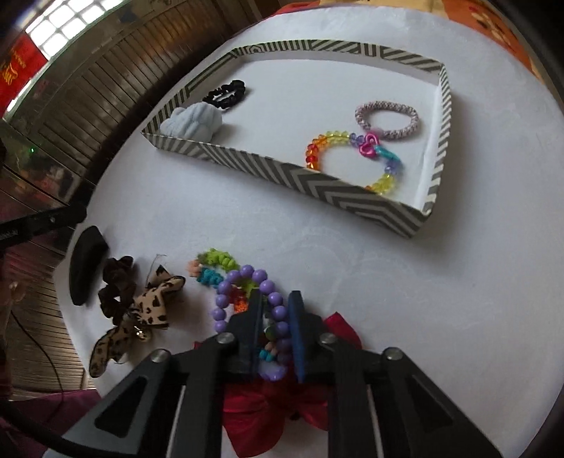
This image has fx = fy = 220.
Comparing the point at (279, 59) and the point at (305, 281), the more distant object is the point at (279, 59).
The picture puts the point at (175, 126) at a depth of 196 mm.
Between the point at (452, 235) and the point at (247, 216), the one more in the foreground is the point at (452, 235).
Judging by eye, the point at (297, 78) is 214 mm from the camera.
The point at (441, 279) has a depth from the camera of 105 mm.
